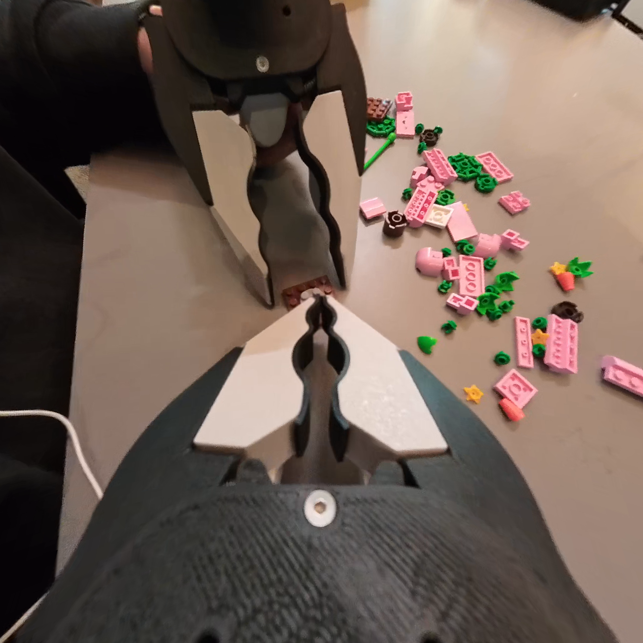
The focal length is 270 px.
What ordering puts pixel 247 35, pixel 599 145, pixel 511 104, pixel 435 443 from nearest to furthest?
pixel 435 443
pixel 247 35
pixel 599 145
pixel 511 104

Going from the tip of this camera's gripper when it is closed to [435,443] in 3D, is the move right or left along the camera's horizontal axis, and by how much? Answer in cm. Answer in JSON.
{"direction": "right", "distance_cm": 2.7}

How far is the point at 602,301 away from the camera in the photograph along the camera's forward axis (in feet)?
0.581

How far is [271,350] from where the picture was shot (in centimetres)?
9.4

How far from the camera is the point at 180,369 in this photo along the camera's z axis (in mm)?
162

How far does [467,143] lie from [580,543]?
11.19 inches

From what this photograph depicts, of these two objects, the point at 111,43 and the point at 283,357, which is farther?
the point at 111,43

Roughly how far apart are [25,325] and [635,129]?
0.490 metres

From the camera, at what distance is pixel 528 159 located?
0.229m

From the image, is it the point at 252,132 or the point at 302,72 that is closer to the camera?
the point at 302,72

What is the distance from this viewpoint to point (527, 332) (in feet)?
0.546

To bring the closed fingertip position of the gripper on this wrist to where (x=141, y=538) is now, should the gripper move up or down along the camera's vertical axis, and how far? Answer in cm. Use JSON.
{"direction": "down", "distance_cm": 5.1}

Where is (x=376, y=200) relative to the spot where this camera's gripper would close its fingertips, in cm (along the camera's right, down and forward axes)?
(4.2, -7.8, 5.4)

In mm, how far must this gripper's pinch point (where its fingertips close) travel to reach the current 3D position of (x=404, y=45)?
339

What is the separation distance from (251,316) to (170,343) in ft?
0.170

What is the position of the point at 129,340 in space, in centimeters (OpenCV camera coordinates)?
(-12.1, 1.2, 16.9)

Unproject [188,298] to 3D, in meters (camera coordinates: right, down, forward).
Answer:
(-0.089, -0.015, 0.180)

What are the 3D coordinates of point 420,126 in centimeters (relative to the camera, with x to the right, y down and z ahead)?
(8.7, -17.0, 23.6)

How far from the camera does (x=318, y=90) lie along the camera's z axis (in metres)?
0.135

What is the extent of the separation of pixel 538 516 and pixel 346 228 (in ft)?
0.474

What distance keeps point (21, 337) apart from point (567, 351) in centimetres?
31.0

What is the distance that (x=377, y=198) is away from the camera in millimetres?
207

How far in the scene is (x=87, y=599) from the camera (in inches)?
1.56

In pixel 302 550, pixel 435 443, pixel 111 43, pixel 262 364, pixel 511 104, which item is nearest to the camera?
pixel 302 550

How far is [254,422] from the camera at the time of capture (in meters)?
0.069

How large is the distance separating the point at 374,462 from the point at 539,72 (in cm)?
41.5

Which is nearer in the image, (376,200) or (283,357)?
(283,357)
